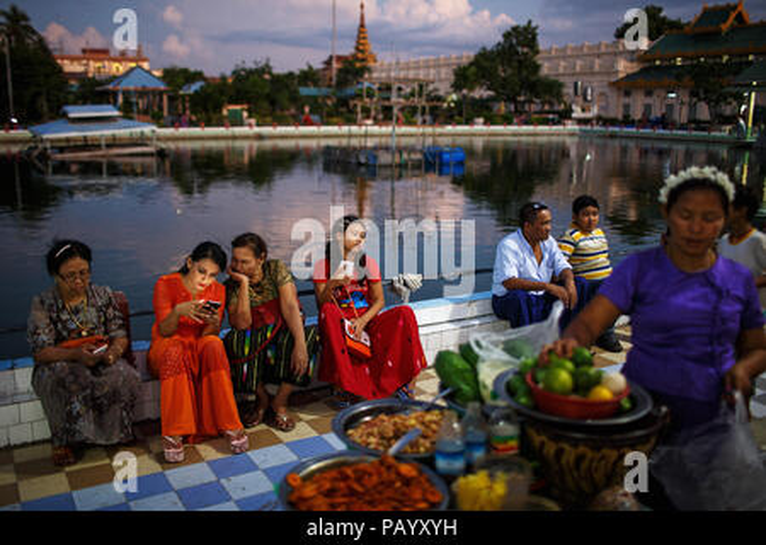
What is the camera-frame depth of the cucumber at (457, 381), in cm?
250.0
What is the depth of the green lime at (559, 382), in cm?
198.9
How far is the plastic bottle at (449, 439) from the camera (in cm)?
215.0
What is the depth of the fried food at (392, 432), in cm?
252.9
